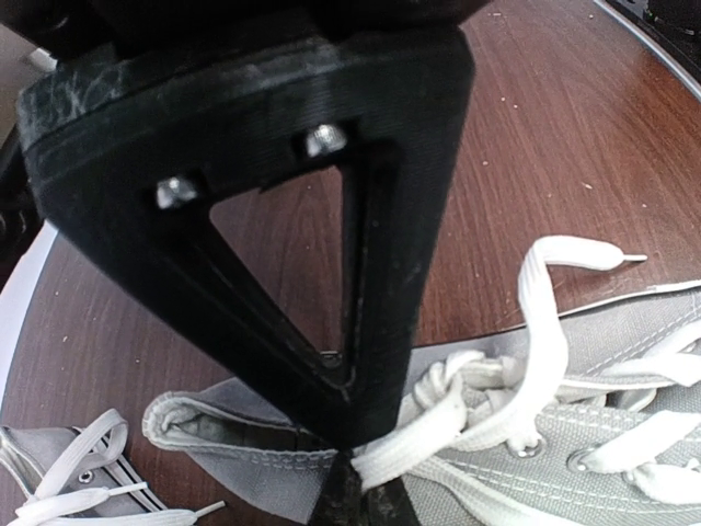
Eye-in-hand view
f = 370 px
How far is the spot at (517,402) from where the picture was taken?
About 75 mm
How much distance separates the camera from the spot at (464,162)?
About 197 mm
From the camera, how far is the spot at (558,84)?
About 203 mm
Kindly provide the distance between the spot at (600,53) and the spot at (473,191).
About 177 mm
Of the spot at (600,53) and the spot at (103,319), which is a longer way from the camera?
The spot at (103,319)
